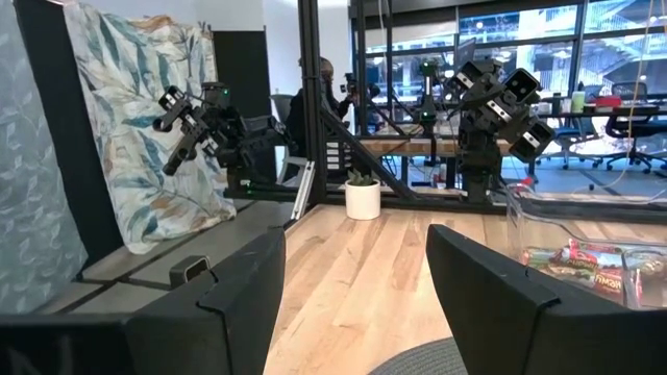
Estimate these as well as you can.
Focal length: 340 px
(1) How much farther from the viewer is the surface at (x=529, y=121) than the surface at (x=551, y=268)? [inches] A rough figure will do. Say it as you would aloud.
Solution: four inches
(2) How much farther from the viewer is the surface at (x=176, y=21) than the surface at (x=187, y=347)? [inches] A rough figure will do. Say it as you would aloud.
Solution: one hundred fifteen inches
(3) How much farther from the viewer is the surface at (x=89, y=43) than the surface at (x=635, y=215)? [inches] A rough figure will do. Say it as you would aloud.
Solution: fifty-four inches
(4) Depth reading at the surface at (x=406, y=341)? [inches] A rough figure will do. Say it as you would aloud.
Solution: fourteen inches
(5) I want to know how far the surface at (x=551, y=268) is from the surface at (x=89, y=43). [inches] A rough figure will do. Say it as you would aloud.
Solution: one hundred inches
